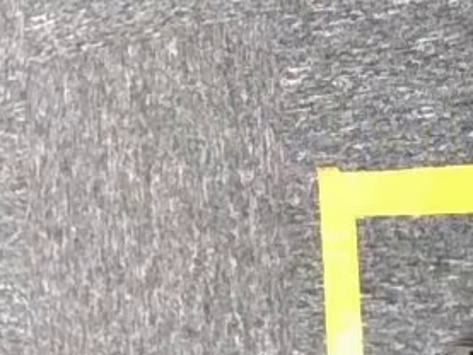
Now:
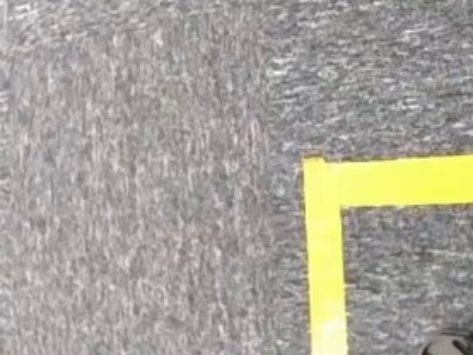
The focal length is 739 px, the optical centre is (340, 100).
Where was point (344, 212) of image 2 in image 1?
[359, 222]
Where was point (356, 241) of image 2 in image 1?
[371, 251]
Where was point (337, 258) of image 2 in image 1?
[353, 268]
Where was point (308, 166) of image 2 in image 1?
[323, 175]
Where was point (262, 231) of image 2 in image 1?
[277, 240]
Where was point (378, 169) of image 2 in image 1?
[393, 179]
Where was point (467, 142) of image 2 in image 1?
out of view
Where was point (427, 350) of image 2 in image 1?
out of view
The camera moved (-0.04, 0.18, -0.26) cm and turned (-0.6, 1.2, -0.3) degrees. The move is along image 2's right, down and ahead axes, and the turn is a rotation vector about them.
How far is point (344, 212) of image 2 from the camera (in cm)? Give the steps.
In image 1: (359, 222)
Lens distortion: small
With the camera's turn undone = (359, 222) rotated by (0.6, -1.2, 0.3) degrees = (343, 214)
Parallax in y = 214 - 212 = 2 px, too small to triangulate
Estimated depth ~ 77.5 cm
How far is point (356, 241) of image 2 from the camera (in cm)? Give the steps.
In image 1: (371, 251)
Lens distortion: small
With the camera's turn undone = (371, 251) rotated by (0.6, -1.2, 0.3) degrees = (355, 243)
Parallax in y = 243 - 241 = 2 px, too small to triangulate
Estimated depth ~ 76.6 cm
